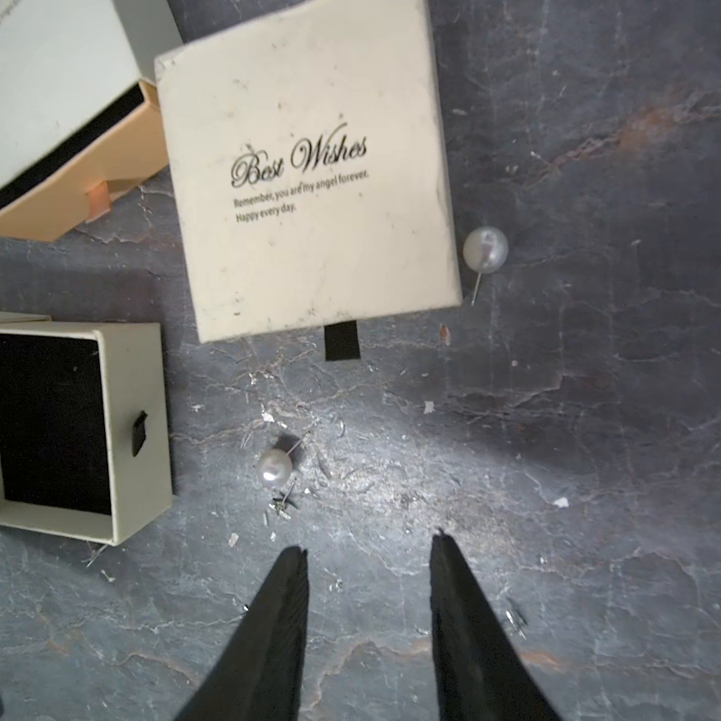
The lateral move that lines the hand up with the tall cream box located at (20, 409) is 6.3 in to the left.
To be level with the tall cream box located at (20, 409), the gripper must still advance 3.6 in.
